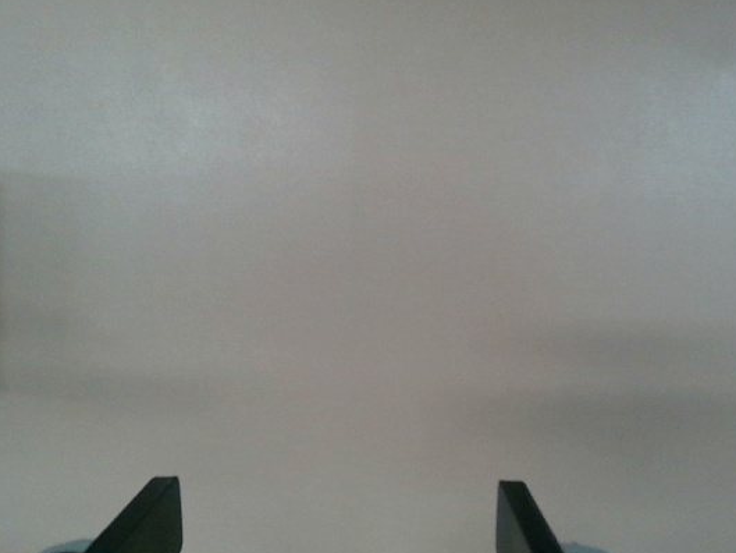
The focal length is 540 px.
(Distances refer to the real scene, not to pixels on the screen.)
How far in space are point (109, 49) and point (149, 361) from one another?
329mm

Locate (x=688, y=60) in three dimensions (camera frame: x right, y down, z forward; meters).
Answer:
(0.312, -0.210, 0.521)

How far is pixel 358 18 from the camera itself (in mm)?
537

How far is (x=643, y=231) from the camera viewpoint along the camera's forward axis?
21.50 inches

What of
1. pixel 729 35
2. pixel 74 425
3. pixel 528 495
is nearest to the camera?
pixel 528 495

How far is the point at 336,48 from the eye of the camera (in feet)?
1.780

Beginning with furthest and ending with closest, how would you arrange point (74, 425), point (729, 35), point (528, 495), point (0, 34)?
1. point (74, 425)
2. point (0, 34)
3. point (729, 35)
4. point (528, 495)

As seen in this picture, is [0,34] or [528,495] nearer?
[528,495]

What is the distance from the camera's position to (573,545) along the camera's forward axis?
0.596 meters

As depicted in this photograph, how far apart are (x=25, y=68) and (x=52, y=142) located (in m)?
0.076

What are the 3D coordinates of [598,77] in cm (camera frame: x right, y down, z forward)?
(22.7, -19.6, 52.9)

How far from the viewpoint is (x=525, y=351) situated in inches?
22.50

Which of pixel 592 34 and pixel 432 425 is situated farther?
pixel 432 425

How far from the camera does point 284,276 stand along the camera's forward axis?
578 millimetres

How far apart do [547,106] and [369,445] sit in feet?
1.325

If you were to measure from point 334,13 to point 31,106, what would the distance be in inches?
13.00

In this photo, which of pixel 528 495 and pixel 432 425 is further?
pixel 432 425

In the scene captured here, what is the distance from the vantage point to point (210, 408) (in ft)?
1.983

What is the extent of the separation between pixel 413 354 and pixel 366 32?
33.1 cm

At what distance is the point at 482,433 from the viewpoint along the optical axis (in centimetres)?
58.7

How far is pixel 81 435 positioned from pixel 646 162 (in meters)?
0.686

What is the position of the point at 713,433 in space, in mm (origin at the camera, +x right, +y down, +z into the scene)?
(378, 172, 569)

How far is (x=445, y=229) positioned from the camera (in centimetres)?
55.9
